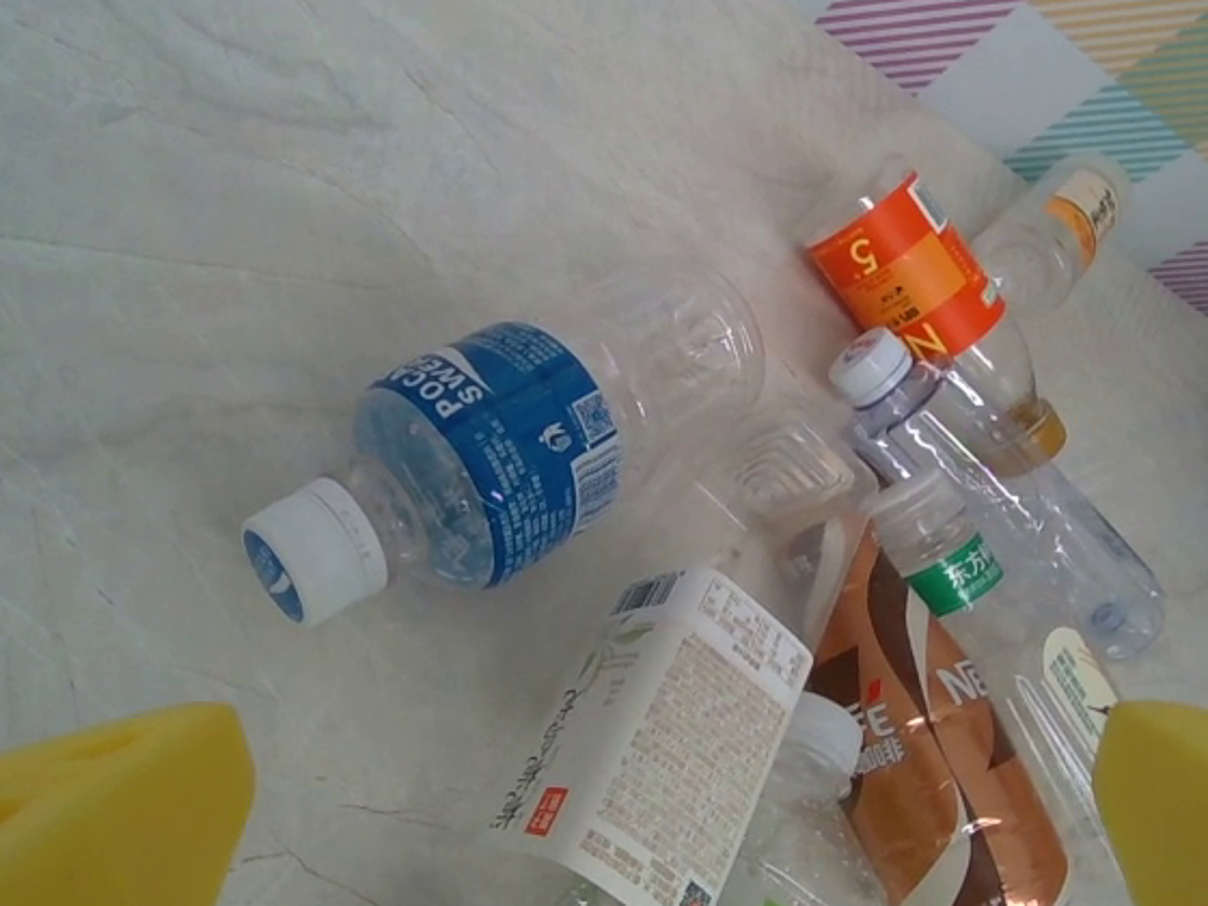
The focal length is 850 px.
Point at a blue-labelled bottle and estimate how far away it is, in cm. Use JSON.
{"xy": [512, 434], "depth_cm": 20.7}
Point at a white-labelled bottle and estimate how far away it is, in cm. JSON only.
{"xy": [1038, 246], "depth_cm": 44.5}
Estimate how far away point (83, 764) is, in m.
0.075
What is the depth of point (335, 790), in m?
0.214
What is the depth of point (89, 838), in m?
0.069
